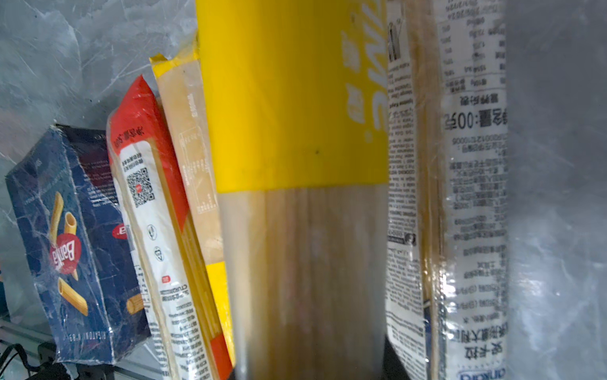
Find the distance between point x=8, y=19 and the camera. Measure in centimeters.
About 41.1 cm from the camera.

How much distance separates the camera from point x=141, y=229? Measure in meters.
Estimated at 0.205 m.

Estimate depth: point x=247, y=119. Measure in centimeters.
6.3 cm from the camera.

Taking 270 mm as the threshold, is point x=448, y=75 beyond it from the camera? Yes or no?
No.

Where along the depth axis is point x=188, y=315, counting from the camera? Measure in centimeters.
I'd say 19.1 cm.

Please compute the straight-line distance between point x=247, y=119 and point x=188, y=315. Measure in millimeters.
The distance is about 175 mm.

